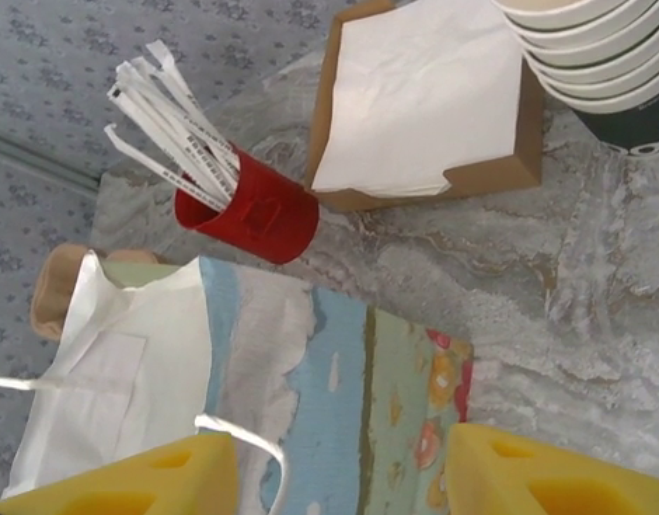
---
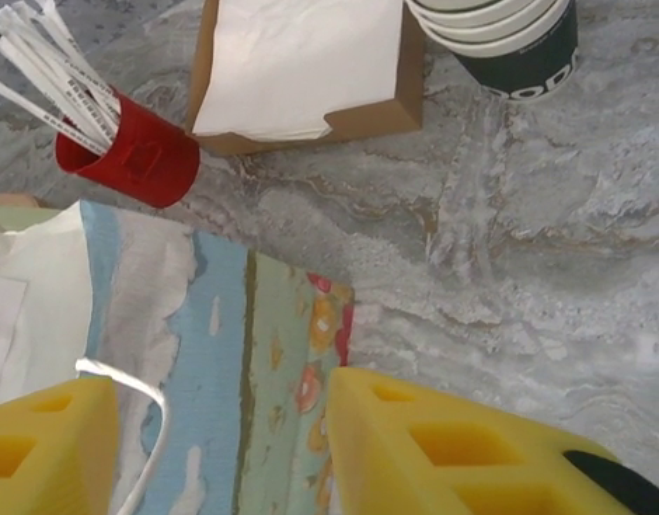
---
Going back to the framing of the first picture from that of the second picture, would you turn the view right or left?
left
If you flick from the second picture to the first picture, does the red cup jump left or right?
right
